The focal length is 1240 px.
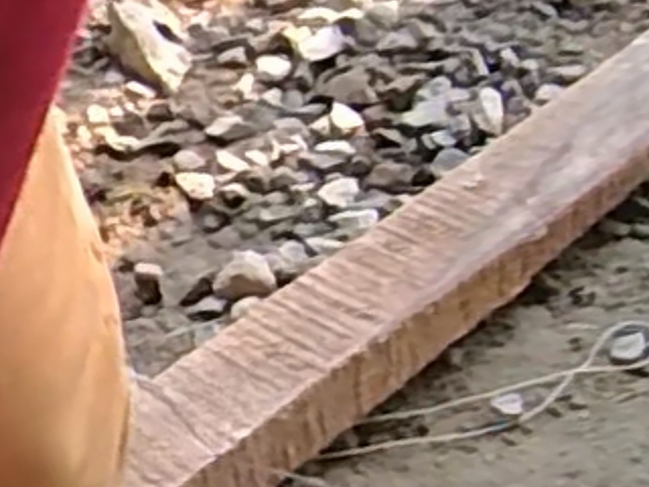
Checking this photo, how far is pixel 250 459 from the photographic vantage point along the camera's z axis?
0.48m

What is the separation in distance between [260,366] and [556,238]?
0.615 ft

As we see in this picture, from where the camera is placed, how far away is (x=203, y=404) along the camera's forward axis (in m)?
0.50

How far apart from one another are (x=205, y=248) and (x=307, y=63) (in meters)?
0.19

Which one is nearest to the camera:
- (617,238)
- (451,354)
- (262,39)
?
(451,354)

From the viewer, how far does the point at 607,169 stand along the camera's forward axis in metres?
0.64

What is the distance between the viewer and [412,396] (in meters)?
0.57

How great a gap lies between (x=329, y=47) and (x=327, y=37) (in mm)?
11

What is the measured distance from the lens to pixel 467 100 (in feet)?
2.51

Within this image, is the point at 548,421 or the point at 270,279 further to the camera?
the point at 270,279

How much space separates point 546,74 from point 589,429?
0.978ft

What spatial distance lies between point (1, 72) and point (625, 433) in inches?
14.77

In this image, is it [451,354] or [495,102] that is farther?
[495,102]

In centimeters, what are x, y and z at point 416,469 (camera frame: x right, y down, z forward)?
(4.0, 9.8, 53.3)

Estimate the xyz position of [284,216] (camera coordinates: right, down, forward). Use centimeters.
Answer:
(-2.2, -1.5, 69.3)

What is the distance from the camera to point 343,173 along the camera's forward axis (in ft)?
2.41

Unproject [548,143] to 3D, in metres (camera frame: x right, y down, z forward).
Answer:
(0.118, -0.053, 0.652)

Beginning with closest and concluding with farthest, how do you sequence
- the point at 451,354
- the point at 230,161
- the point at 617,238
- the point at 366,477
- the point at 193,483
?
1. the point at 193,483
2. the point at 366,477
3. the point at 451,354
4. the point at 617,238
5. the point at 230,161

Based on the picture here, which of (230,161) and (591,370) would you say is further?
(230,161)

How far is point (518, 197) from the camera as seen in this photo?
2.005ft

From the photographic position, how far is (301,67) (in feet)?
2.68

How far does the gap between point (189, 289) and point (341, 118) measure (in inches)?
7.30

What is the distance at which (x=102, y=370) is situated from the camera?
40.3cm
